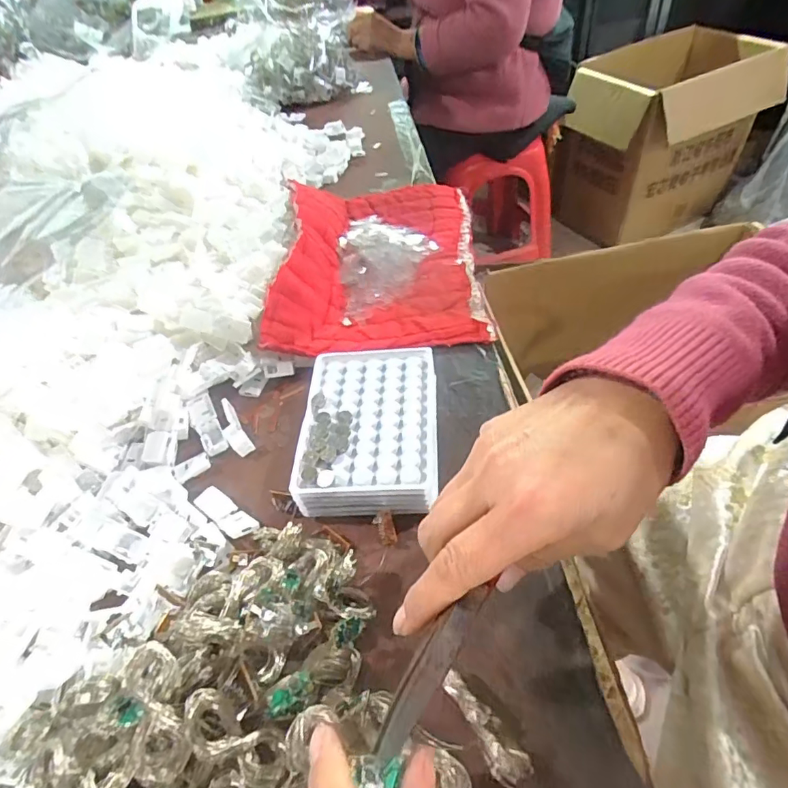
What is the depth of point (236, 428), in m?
0.40
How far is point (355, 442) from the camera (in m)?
0.35
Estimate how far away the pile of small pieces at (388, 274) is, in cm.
52.1
